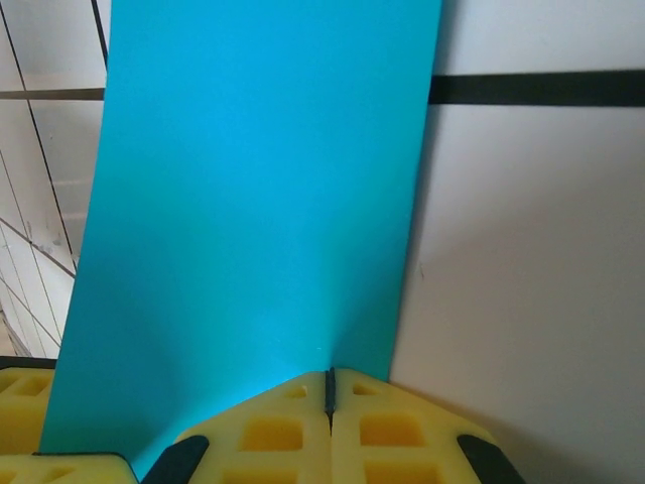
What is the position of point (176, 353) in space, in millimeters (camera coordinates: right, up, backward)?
(-42, -31, -113)

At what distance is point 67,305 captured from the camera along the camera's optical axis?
0.886 feet

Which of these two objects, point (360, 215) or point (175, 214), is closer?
point (360, 215)

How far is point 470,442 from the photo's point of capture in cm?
6.1

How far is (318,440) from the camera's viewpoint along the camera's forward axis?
62 millimetres

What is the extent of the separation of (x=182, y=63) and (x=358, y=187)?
51 mm

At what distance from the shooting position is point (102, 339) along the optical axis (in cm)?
11.2

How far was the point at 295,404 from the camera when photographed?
2.90 inches

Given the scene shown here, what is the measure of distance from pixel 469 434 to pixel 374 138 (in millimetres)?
50

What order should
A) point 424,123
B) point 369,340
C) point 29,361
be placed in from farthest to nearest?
point 29,361, point 369,340, point 424,123

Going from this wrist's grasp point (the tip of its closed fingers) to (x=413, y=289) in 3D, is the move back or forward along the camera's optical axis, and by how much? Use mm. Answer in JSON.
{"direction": "back", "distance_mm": 21}

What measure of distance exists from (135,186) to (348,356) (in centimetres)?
6.8

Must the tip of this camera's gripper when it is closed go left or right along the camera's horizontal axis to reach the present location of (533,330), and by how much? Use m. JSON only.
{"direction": "right", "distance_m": 0.030}

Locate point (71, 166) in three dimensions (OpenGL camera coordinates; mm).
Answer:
(-113, 36, -178)

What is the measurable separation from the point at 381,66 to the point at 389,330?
0.05m

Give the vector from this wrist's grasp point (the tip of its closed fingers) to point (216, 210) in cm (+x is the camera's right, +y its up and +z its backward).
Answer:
(-2.8, 4.3, -0.4)

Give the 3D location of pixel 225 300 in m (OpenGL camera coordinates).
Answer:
(-0.025, -0.014, -0.104)

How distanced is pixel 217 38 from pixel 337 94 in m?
0.03

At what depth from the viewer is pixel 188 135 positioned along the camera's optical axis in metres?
0.09

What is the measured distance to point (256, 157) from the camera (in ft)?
0.28

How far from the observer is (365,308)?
7.9 cm

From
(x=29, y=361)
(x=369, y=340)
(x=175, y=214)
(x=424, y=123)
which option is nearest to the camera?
(x=424, y=123)

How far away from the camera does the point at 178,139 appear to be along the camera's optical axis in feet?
0.31

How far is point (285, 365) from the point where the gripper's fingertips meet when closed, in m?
0.01

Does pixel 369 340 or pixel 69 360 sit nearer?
pixel 369 340

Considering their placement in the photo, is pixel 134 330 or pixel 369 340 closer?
pixel 369 340

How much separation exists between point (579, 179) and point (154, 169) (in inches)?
3.58
